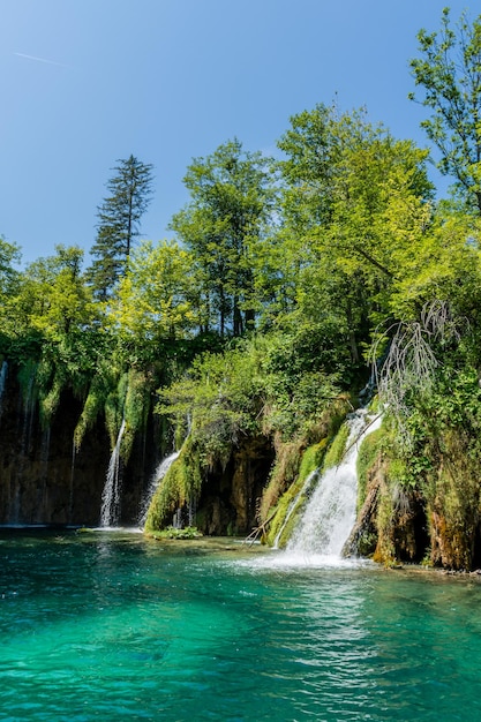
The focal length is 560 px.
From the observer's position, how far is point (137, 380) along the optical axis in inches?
970

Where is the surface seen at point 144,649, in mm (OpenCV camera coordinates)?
(-1119, 3378, 6559)

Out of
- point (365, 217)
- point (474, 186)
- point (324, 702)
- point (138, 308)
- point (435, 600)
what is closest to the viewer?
point (324, 702)

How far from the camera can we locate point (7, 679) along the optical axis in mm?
5582

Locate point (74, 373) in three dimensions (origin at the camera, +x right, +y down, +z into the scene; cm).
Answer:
(-737, 54, 2488)

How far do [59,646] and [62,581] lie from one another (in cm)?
393

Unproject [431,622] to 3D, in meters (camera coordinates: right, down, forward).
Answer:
(2.59, 3.54, 7.60)

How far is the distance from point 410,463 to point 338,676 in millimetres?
6728

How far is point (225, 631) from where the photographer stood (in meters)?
7.30

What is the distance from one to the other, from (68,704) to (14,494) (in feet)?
70.1

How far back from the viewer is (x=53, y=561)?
12.8 m

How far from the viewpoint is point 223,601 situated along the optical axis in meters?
8.87

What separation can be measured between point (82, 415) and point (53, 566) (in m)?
12.6

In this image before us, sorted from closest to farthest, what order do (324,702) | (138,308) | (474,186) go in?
1. (324,702)
2. (474,186)
3. (138,308)

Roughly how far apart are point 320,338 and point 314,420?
3.90 m

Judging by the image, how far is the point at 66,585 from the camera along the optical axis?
32.8 ft

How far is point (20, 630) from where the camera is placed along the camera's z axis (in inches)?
284

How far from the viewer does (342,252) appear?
17969 mm

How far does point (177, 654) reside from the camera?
641cm

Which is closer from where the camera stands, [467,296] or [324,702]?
[324,702]

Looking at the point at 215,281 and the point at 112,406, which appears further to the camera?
the point at 215,281

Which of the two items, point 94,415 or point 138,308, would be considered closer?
point 94,415

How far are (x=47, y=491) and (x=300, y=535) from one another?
1507cm
